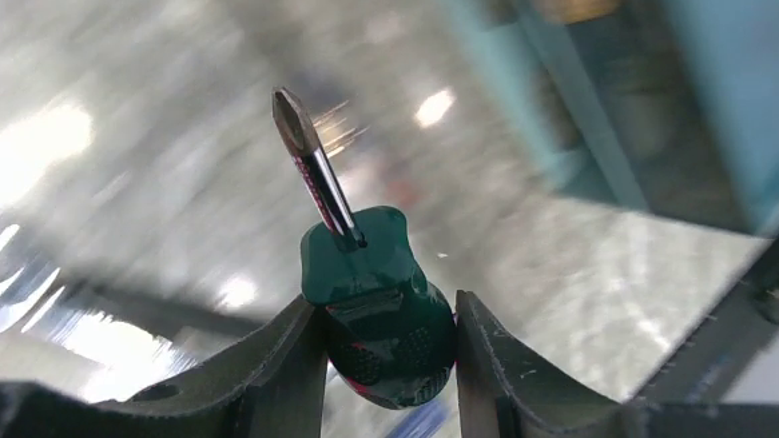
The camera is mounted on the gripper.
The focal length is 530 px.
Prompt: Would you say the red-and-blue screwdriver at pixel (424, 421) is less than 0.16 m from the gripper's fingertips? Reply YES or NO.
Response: NO

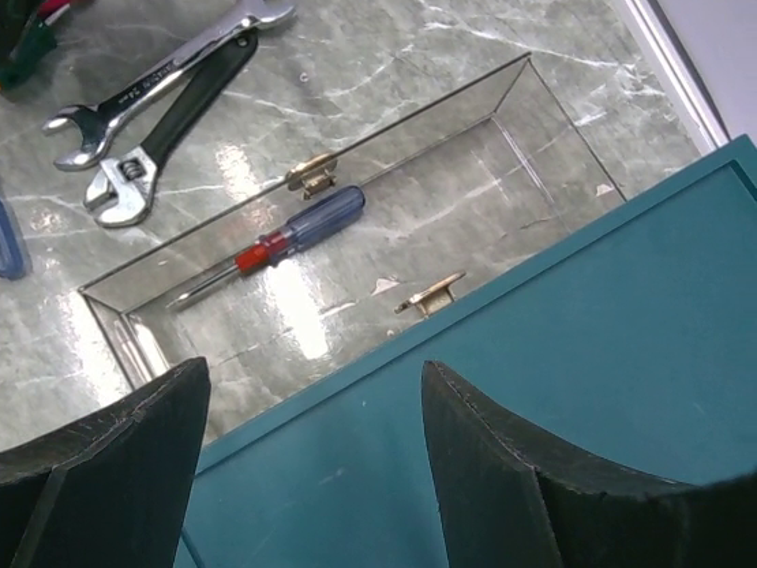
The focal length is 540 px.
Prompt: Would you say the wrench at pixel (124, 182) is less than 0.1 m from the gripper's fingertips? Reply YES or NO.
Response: NO

